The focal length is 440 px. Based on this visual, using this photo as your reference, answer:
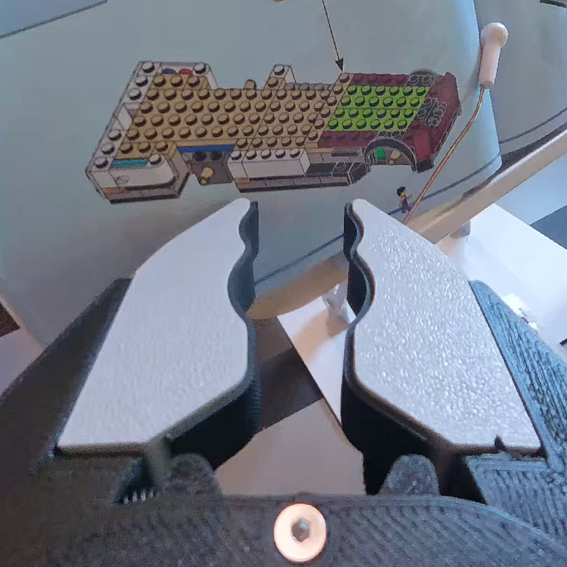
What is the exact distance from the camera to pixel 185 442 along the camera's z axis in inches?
2.74

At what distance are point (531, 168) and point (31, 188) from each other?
19.3cm

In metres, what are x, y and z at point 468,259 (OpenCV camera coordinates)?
(0.155, -0.024, 0.353)

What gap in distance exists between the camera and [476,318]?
84mm

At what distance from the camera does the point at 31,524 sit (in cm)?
5.9

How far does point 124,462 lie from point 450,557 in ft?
0.142

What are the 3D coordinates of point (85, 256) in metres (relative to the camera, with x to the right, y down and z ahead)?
(-0.057, -0.009, 0.129)

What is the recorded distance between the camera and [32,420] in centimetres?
7.0

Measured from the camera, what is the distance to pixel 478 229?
1.220ft

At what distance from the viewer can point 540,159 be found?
7.33 inches

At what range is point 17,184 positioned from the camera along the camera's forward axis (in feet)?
0.367

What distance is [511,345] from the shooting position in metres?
0.079

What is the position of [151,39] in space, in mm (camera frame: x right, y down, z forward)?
(-35, -65, 110)

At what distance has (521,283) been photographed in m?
0.327
